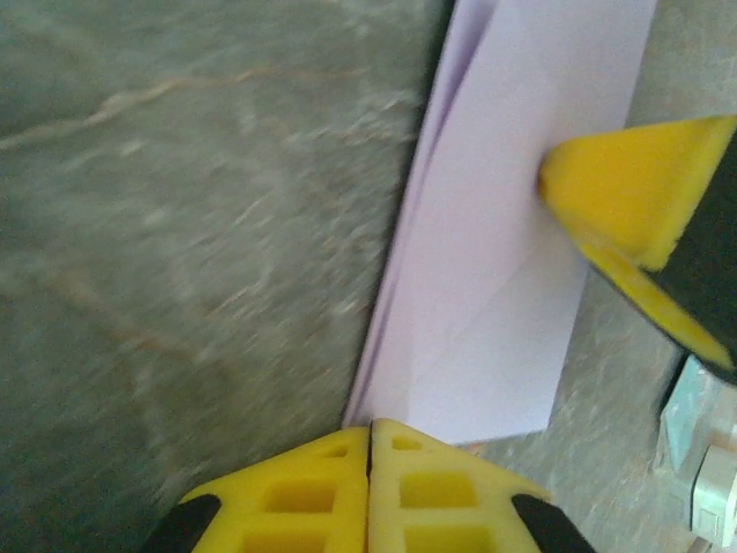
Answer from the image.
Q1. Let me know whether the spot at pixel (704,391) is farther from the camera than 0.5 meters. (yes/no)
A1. no

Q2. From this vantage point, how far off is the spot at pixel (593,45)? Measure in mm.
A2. Close to 129 millimeters.

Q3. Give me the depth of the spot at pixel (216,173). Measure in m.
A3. I'd say 0.063 meters.

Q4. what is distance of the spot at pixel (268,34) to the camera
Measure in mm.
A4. Somewhere near 65 millimeters.

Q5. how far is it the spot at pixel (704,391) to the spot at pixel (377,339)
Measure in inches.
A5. Roughly 12.7 inches in a straight line.

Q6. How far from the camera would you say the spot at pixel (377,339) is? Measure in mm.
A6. 91 millimeters, roughly.

